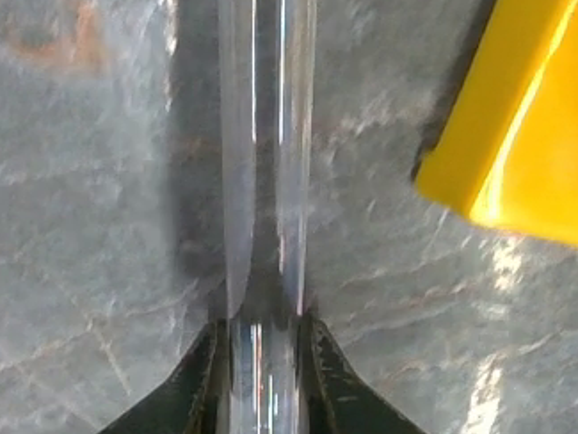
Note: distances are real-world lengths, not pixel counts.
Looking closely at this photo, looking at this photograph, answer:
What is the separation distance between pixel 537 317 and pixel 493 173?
0.049m

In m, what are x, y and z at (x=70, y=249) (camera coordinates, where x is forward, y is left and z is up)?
(0.141, 0.045, -0.007)

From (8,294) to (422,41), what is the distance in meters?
0.098

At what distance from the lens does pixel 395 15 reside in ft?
0.382

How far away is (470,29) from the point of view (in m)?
0.118

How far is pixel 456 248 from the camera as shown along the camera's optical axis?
14.0 centimetres

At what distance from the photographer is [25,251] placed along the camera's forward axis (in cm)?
14.1

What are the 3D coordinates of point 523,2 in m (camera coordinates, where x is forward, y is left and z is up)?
(0.107, -0.035, 0.032)

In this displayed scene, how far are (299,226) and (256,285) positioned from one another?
0.054ft

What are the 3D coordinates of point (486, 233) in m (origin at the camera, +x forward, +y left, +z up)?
(0.138, -0.039, -0.003)

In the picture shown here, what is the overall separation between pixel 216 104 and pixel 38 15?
3.3cm

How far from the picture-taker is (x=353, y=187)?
0.436 ft

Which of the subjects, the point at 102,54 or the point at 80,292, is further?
the point at 80,292

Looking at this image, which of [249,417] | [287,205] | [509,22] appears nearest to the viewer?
[509,22]

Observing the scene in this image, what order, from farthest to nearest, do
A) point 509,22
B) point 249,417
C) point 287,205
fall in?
point 249,417 > point 287,205 > point 509,22

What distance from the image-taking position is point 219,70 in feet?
0.398

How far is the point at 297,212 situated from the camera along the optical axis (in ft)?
0.444

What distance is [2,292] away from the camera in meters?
0.147

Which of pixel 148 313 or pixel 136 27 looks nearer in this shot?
pixel 136 27

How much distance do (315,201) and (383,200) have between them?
0.042ft

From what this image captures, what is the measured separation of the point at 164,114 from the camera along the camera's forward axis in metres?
0.126

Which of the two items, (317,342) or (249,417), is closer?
(317,342)

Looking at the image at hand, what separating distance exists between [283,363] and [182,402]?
60 mm
